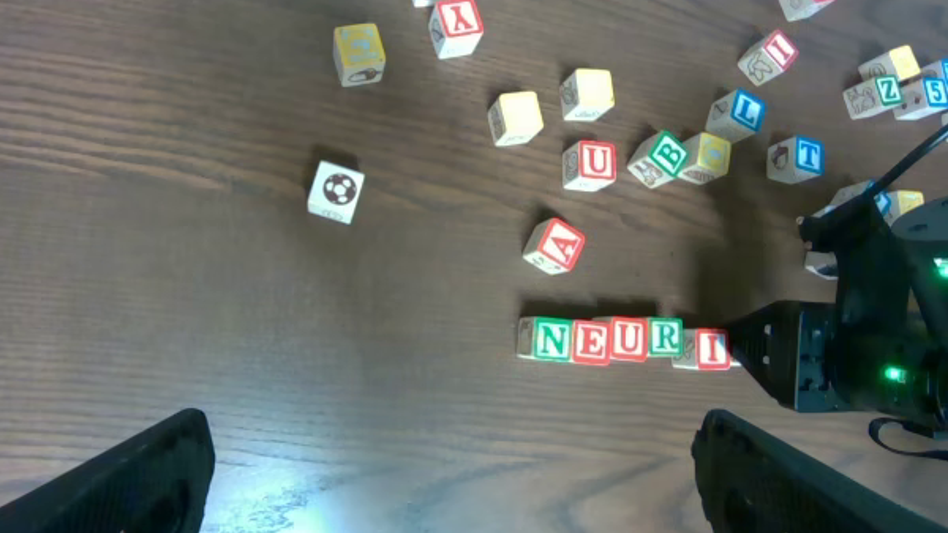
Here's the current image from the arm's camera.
When passing the yellow-faced cube seen at x=359, y=54 over to the red-faced cube seen at x=591, y=155, does the object travel leftward in the photo?
Options: yes | no

no

If I want a cropped picture showing the yellow-faced cube seen at x=359, y=54 without the red-faced cube seen at x=591, y=155, should I cut from the left or right side?
Options: left | right

right

After rotating the image 180 degrees, would the patterned cube seen at x=556, y=244 be shown higher than the red-faced cube seen at x=591, y=155?
Options: no | yes

yes

